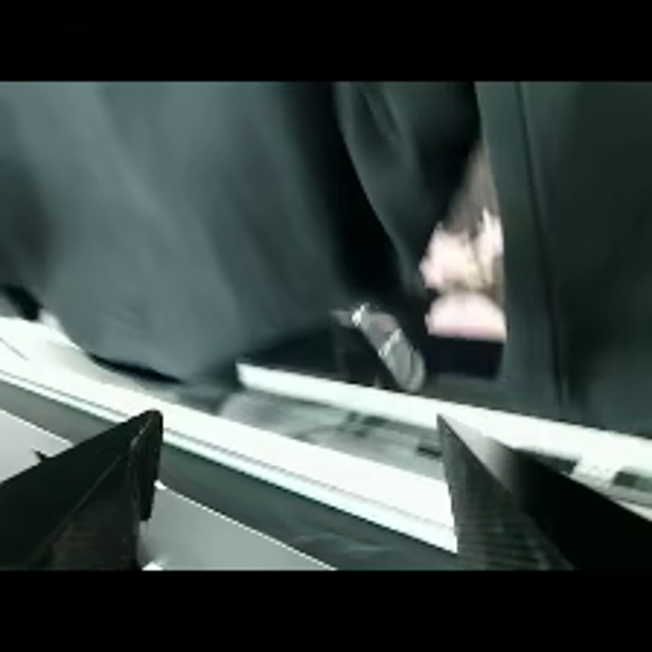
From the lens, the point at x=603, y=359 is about 0.208 metres away.
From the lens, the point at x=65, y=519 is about 0.116 metres away.
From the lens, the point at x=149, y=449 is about 0.156 metres away.
